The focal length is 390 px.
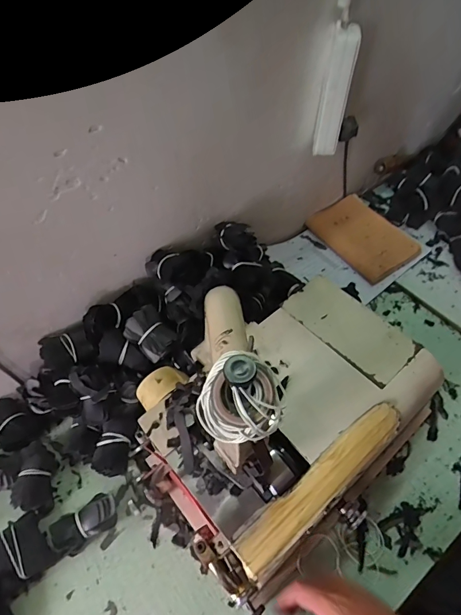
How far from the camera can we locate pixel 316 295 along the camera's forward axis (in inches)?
22.62

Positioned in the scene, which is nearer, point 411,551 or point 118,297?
point 411,551

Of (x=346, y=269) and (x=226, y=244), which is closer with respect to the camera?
(x=226, y=244)

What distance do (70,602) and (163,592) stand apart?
115 millimetres

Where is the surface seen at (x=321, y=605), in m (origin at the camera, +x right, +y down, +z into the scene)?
(0.088, 0.288, 0.376)

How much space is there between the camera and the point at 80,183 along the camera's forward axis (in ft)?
1.510

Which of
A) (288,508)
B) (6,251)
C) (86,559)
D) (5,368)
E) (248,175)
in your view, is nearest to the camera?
(288,508)

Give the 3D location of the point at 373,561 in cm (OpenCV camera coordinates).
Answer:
(18.3, 32.4, 49.7)

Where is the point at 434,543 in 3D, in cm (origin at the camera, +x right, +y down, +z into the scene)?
(26.5, 30.6, 50.5)

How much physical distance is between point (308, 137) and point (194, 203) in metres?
0.236

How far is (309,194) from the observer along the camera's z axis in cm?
79.4

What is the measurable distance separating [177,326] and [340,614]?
0.401 m

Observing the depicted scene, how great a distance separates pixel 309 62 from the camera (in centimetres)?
56.6

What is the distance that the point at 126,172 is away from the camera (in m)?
0.488

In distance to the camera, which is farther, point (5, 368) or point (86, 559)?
point (5, 368)

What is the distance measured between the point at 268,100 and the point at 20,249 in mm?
402

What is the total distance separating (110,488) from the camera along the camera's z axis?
560 millimetres

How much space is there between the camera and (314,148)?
653mm

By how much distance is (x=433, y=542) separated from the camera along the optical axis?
0.506m

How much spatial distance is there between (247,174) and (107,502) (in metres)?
0.524

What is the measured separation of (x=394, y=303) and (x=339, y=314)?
0.799 ft

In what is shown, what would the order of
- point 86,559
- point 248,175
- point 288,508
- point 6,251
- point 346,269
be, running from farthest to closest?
point 346,269
point 248,175
point 86,559
point 6,251
point 288,508

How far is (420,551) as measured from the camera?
1.645ft
